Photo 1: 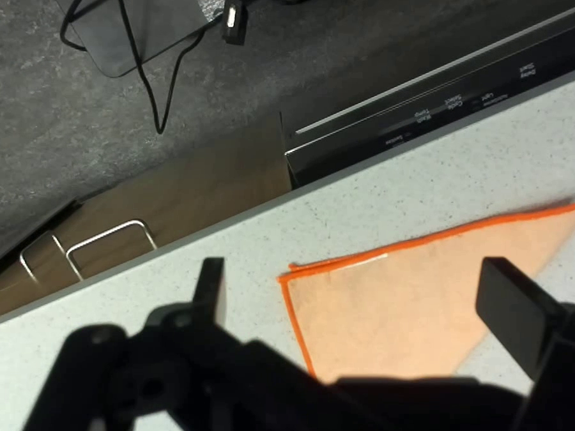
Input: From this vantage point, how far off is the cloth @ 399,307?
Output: Approx. 44.5 cm.
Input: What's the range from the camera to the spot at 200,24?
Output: Approx. 48.9 cm.
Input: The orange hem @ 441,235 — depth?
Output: Approx. 42.0 cm.
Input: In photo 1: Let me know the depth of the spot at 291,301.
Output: Approx. 43.7 cm.
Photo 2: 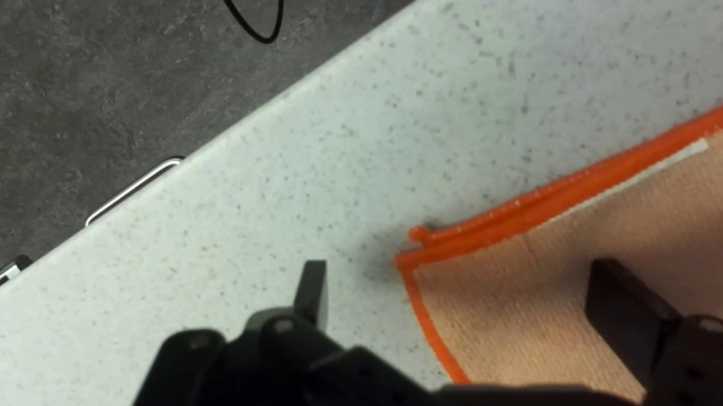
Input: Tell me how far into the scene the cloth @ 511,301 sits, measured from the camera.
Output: Approx. 16.7 cm.
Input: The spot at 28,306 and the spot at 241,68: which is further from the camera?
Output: The spot at 241,68.
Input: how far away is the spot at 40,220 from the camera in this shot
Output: Approx. 143.9 cm.
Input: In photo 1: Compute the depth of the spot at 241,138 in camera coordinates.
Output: Approx. 104.3 cm.
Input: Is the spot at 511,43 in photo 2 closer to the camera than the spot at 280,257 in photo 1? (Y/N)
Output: Y.
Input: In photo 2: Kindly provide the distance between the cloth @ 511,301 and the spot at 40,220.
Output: Approx. 161.9 cm.
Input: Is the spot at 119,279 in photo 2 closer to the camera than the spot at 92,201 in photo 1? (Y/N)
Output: Y.
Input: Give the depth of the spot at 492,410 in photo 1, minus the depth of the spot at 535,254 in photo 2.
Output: -6.8 cm.
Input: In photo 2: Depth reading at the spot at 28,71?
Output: Approx. 127.6 cm.
